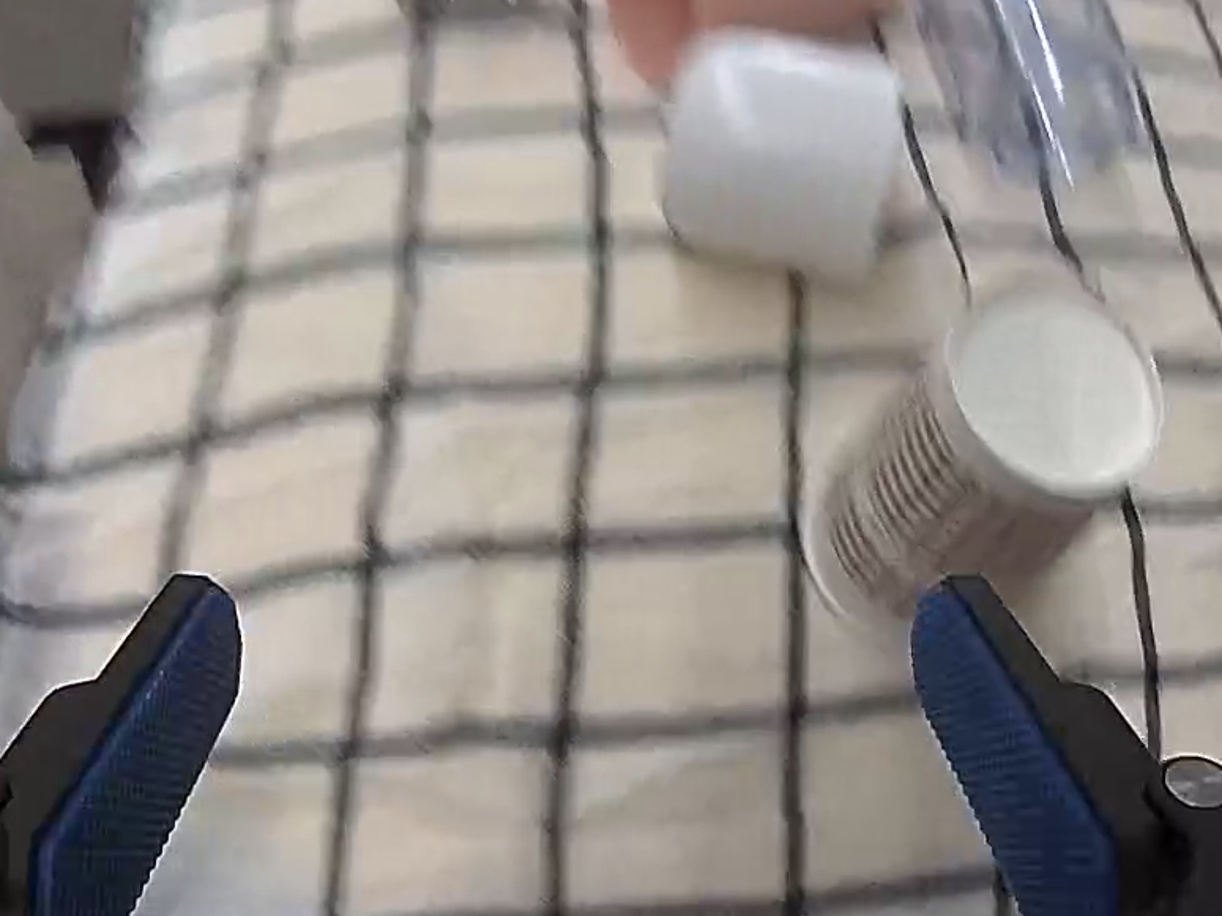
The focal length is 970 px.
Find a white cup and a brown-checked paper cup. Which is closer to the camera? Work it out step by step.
White cup: at (784, 136), depth: about 25.8 cm
Brown-checked paper cup: at (1028, 421), depth: about 17.7 cm
Comparison: 17.7 < 25.8
Closer to the camera: brown-checked paper cup
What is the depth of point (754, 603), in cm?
25.0
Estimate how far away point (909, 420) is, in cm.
20.2
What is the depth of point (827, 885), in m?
0.21
